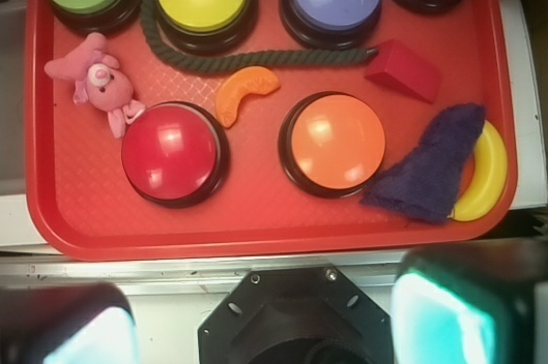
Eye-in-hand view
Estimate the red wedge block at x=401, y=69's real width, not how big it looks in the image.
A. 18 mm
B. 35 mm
B.
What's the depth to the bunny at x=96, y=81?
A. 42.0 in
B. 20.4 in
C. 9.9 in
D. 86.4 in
C.
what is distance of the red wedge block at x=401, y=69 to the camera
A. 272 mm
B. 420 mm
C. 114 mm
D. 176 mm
A.
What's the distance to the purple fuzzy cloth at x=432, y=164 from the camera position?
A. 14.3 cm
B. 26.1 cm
B.
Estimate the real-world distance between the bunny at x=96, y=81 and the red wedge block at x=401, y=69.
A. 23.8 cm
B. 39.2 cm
A.
